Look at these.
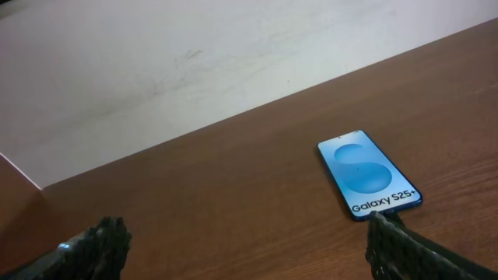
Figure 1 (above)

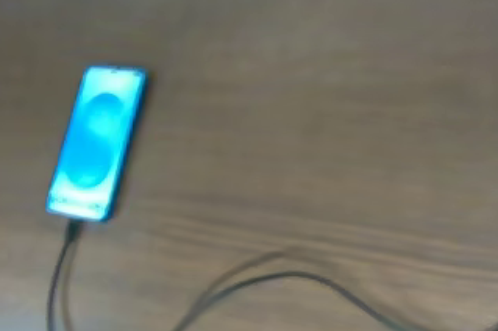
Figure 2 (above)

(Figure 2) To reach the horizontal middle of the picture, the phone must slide right.
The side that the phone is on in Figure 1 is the right.
